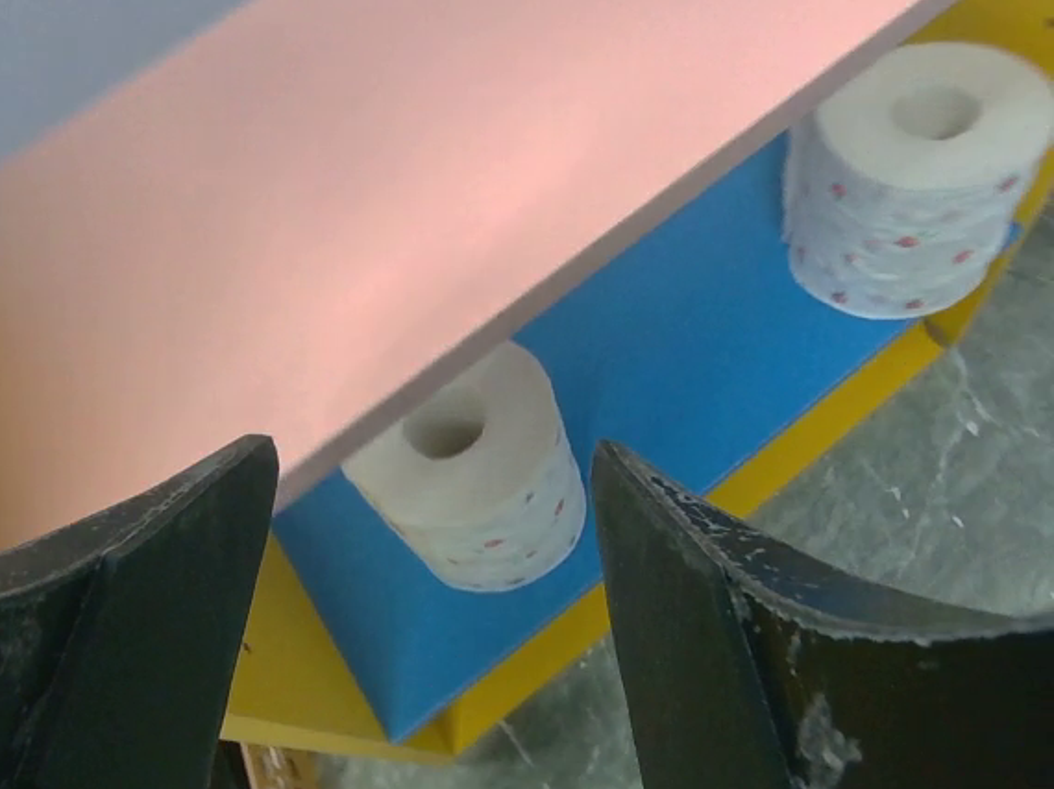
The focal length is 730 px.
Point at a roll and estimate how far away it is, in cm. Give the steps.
Location: (472, 477)
Edges: (409, 545), (562, 429)
Size in the image = √((562 - 409)² + (545 - 429)²) = 192 px
Physical size ≈ 9.2 cm
Distance from the camera = focal length × physical size / size in the image = 730 × 9.2 / 192 = 35.0 cm
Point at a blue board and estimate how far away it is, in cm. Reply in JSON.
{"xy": [686, 352], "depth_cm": 45.6}
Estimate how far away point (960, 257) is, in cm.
38.6
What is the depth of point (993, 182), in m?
0.338
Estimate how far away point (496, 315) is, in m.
0.186
